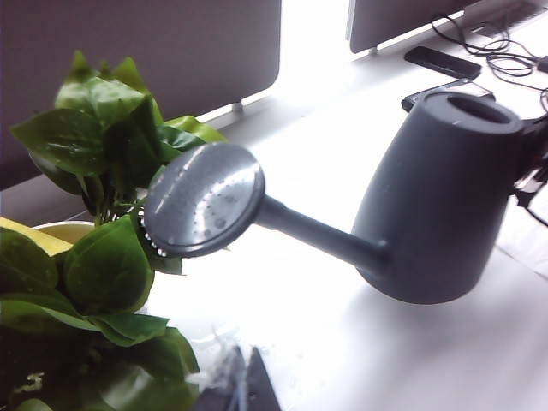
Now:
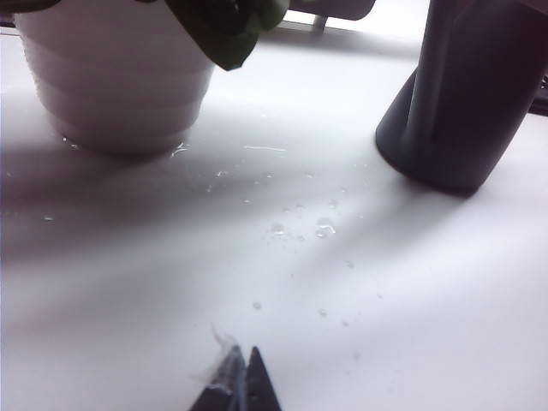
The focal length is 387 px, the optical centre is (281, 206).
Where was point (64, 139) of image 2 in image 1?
out of view
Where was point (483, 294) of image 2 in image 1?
out of view
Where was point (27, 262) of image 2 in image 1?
out of view
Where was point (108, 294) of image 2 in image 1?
out of view
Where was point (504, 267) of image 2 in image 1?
[450, 384]
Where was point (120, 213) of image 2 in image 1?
out of view
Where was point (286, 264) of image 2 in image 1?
out of view
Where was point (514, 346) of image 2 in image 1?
out of view
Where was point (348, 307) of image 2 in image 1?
out of view
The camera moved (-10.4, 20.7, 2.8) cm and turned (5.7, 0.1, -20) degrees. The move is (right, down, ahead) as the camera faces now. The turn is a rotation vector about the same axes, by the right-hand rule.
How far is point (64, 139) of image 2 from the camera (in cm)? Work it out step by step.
Same point in image 1: out of view, so can't triangulate
Depth by eye ≈ 30.6 cm
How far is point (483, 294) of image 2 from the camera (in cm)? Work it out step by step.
Same point in image 1: out of view, so can't triangulate
Depth by eye ≈ 30.5 cm
